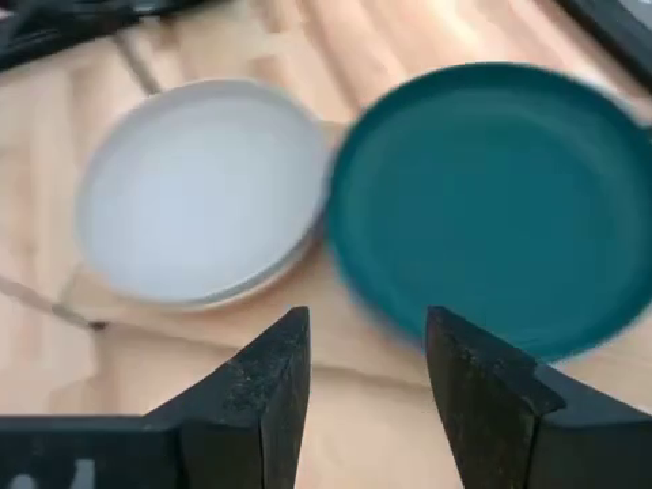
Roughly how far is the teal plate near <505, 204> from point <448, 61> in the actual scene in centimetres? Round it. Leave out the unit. 23
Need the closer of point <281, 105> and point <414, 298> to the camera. point <414, 298>
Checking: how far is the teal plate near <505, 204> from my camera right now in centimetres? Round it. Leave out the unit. 27
